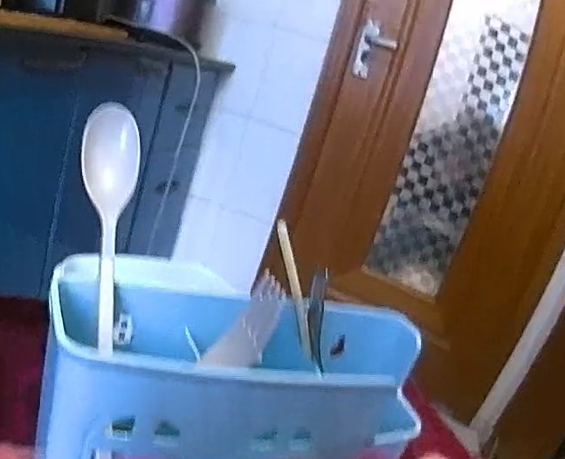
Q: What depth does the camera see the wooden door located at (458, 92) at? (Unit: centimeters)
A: Around 151.1cm.
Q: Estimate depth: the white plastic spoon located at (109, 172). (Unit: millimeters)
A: Around 240mm.
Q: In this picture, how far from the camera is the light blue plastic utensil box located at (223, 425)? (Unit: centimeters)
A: Around 19.9cm.
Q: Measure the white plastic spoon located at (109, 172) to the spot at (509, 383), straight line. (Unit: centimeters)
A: Around 164.9cm.
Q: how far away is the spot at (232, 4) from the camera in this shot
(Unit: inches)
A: Around 61.7in.
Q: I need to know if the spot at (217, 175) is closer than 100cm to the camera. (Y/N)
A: N.
